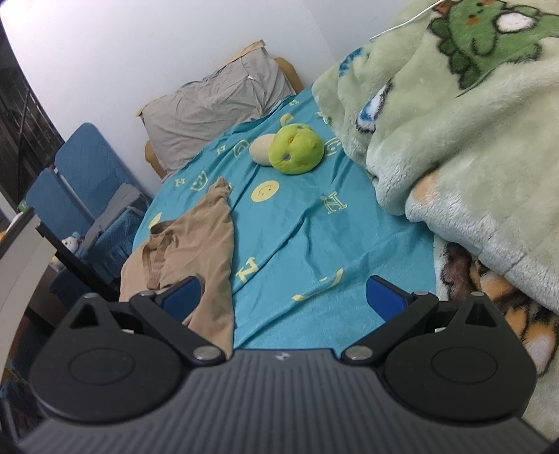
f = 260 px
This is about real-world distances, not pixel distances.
- Straight-line distance, the point at [314, 178] to the point at [124, 131]?
- Approx. 116.1 centimeters.
- quick check: the point at [314, 178] or the point at [64, 215] closer to cam?
- The point at [314, 178].
- Estimate the camera's range to the point at [101, 201].
- Approx. 123.2 centimeters.
- From the camera, how far is the point at [405, 219]?
- Approx. 32.8 centimeters.
